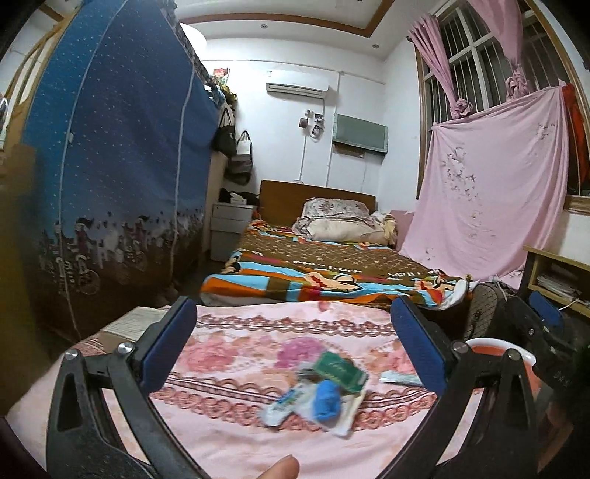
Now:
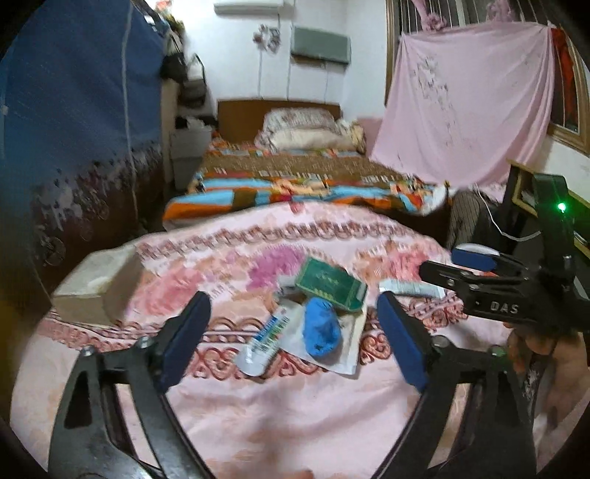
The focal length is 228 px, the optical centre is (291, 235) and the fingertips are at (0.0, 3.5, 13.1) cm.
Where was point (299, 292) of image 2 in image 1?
[315, 374]
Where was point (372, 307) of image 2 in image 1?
[370, 391]
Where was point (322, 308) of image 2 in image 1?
[330, 387]
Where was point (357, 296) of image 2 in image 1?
[358, 382]
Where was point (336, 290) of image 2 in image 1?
[343, 376]
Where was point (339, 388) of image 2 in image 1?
[333, 443]
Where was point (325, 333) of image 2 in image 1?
[329, 404]
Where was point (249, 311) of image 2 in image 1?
[273, 382]
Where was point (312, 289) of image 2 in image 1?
[325, 373]
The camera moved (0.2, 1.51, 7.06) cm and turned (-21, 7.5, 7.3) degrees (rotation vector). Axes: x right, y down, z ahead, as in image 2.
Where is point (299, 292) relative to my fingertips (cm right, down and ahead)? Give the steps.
Same point in image 1: (315, 374)
Lens distortion: too large to triangulate
Depth by eye ≈ 19.1 cm
Right of the camera = (x - centre x) · depth / focal length = (299 - 291) · 19.1 / 228 = 0.7 cm
Down from the camera = (y - centre y) · depth / focal length = (292 - 235) · 19.1 / 228 = 4.8 cm
From the fingertips = (right, down, depth) - fingertips = (0.7, 4.8, 19.1) - (0.0, 3.5, 13.1) = (0.7, 1.3, 6.0) cm
Between the fingers? no
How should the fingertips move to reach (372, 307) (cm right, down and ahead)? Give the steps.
Same point in image 1: (370, 391)
Lens distortion: too large to triangulate
Depth by eye ≈ 20.4 cm
Right of the camera ≈ 7.9 cm
Down from the camera ≈ 7.1 cm
From the fingertips = (right, down, depth) - fingertips = (7.9, 7.1, 20.4) - (0.0, 3.5, 13.1) = (7.9, 3.6, 7.3) cm
Between the fingers? no
